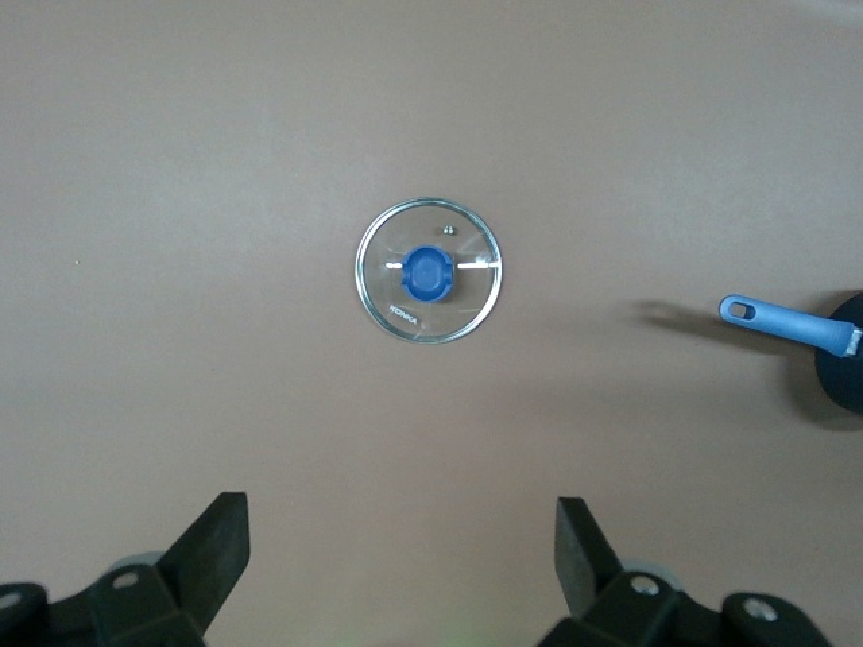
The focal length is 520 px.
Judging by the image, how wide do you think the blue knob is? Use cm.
5.3 centimetres

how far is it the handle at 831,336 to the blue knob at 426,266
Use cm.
43.3 centimetres

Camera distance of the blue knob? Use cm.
56.8 centimetres

